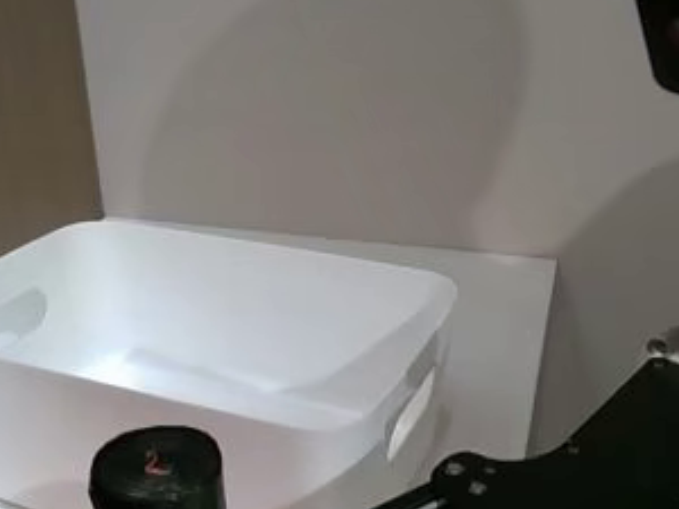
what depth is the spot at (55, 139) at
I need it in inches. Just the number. 35.5
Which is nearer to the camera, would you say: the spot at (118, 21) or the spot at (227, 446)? spot at (227, 446)
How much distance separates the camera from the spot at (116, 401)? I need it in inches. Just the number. 17.6
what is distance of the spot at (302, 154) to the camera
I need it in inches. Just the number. 35.9
